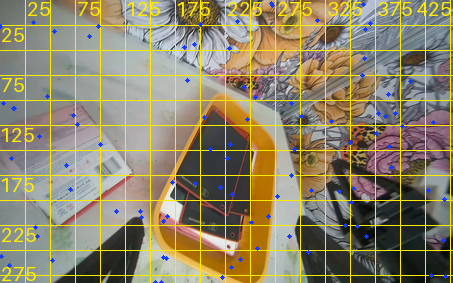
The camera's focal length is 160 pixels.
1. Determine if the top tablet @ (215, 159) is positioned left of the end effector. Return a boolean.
True
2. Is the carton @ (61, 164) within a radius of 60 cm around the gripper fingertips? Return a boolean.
True
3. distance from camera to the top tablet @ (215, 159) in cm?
39.0 cm
